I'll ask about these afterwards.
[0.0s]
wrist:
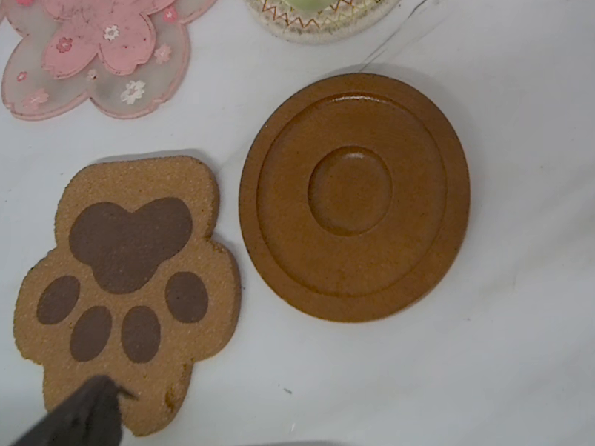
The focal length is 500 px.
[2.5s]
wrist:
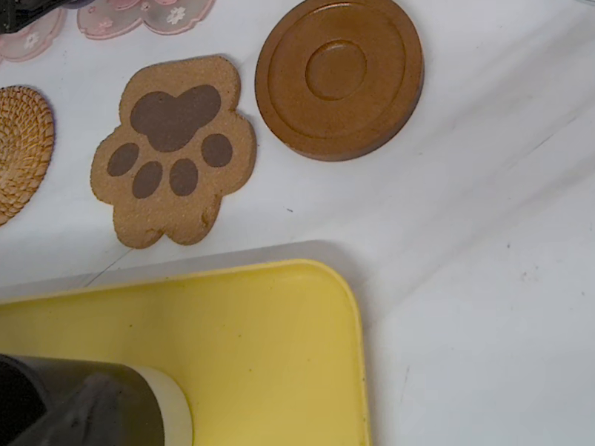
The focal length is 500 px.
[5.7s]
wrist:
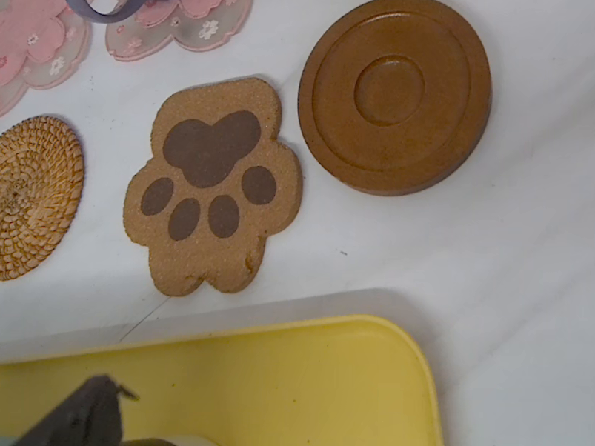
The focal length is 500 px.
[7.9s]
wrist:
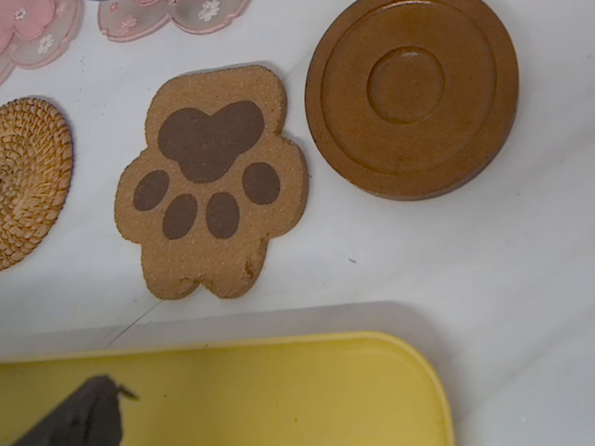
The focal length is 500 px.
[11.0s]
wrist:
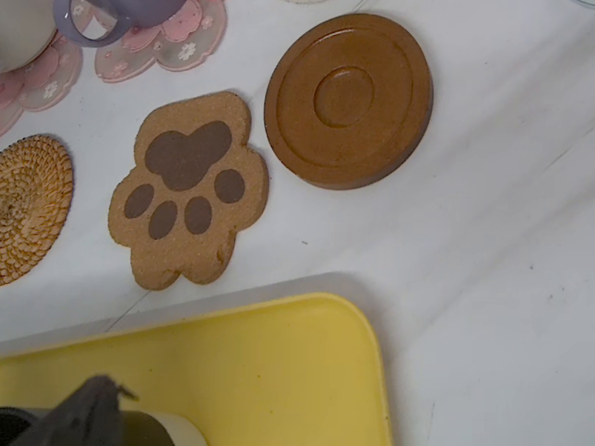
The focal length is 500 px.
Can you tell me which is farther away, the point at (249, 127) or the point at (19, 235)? the point at (19, 235)
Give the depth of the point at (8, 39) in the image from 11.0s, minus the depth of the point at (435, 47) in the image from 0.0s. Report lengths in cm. 17.5 centimeters
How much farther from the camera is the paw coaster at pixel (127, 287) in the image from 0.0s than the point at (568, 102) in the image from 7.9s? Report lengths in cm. 5.0 centimeters
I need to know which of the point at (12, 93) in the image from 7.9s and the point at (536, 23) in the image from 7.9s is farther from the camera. the point at (12, 93) in the image from 7.9s
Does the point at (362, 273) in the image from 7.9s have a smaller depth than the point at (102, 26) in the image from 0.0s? yes
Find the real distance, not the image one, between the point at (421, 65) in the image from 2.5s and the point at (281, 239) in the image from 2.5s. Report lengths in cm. 12.8 centimeters
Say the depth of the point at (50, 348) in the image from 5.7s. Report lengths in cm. 34.1 centimeters
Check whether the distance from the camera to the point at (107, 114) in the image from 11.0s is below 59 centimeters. yes
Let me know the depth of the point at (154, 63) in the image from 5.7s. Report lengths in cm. 35.0 centimeters
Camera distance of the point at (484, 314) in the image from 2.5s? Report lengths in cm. 25.5 centimeters
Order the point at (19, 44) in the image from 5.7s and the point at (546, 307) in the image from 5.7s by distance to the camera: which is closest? the point at (546, 307) in the image from 5.7s
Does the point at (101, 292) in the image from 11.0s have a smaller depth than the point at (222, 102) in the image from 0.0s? no
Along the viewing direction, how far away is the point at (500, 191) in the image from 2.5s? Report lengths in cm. 26.0 centimeters
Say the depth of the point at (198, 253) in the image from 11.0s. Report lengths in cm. 32.4 centimeters
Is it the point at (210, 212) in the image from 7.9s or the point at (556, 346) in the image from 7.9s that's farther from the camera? the point at (210, 212) in the image from 7.9s
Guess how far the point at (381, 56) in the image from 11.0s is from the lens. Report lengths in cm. 29.2 centimeters
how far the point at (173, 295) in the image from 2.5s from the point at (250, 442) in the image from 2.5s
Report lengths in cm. 8.8 centimeters
